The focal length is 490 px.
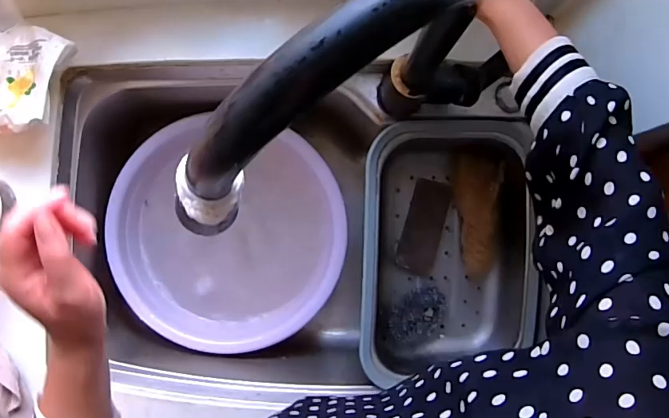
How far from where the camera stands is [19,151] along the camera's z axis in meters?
0.531

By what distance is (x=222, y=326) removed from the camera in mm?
681

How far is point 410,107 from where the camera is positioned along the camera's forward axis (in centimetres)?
57.1

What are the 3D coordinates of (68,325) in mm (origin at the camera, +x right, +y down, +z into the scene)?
(-160, 78, 269)

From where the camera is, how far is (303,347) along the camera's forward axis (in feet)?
2.419

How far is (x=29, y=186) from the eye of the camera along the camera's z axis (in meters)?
0.521

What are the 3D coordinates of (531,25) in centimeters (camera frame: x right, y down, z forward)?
(17.7, -14.7, 37.8)

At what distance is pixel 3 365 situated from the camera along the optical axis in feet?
1.592

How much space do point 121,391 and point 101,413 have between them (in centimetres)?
22.7

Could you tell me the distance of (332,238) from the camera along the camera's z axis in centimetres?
66.9

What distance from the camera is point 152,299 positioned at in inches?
26.14

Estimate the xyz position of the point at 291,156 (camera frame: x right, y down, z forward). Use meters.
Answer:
(-0.060, -0.074, 0.685)

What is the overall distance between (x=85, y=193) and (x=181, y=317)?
0.221 metres

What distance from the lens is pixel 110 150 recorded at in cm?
60.5
